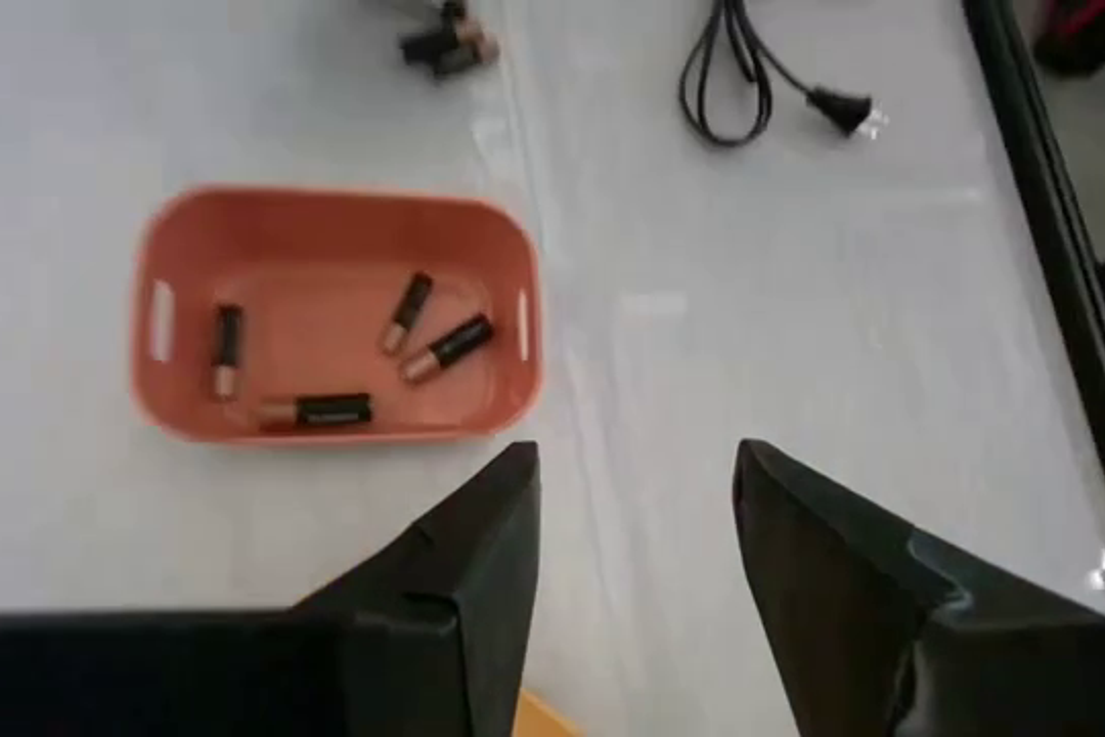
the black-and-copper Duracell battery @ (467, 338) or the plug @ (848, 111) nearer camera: the black-and-copper Duracell battery
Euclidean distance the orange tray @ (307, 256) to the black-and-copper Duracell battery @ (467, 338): 0.083 m
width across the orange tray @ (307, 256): 0.110 m
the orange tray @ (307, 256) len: 0.155 m
